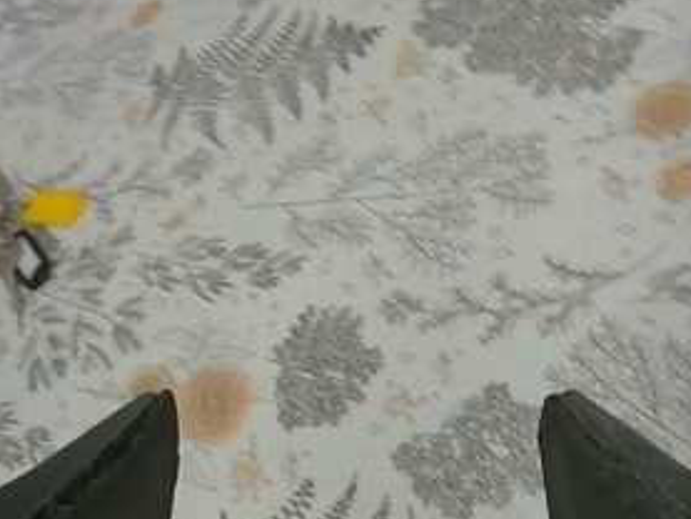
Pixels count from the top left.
Operator: What depth does the camera see the spot at [570, 140] at?
Robot: Roughly 451 mm.
Operator: Is the spot at [200, 323] out past 1000 mm from the camera? Reply YES or NO.
Robot: NO.
Operator: Camera-wise, the spot at [387, 81] or the spot at [682, 198], which is closer?
Robot: The spot at [682, 198].
Operator: Would the spot at [462, 323] be farther from the viewpoint than the spot at [385, 41]? Reply YES or NO.
Robot: NO.
